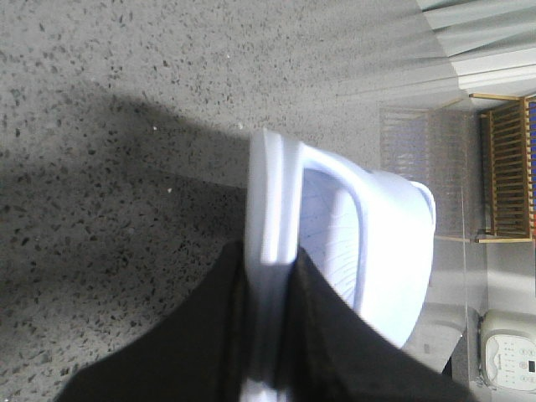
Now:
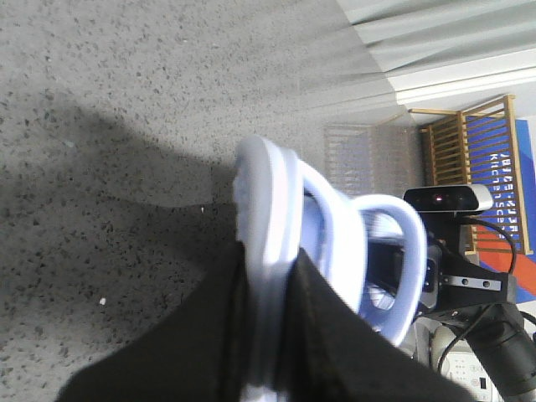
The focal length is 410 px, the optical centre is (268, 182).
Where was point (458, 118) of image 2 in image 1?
[521, 104]
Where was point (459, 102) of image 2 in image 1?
[523, 88]
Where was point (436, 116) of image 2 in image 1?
[497, 102]
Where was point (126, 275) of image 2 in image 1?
hidden
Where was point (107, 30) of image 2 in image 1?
[245, 32]
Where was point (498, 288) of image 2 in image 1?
out of view
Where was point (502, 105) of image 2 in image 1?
out of view
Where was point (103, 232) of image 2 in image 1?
hidden
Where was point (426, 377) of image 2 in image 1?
on the gripper
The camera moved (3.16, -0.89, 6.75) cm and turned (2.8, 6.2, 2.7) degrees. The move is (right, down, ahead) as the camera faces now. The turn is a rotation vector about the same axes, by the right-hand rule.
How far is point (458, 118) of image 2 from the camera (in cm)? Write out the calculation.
Match in image 1: (521, 104)
Lens distortion: small
Corrected for the turn = (521, 104) rotated by (-2.8, -6.2, -2.7) degrees = (458, 118)
Parallax in x = 458 − 458 = 0 px, too small to triangulate
Depth by eye ≈ 132.8 cm
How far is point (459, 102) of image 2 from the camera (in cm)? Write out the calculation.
Match in image 1: (523, 88)
Lens distortion: small
Corrected for the turn = (523, 88) rotated by (-2.8, -6.2, -2.7) degrees = (459, 104)
Parallax in y = 104 − 102 = 2 px, too small to triangulate
Depth by eye ≈ 119.2 cm
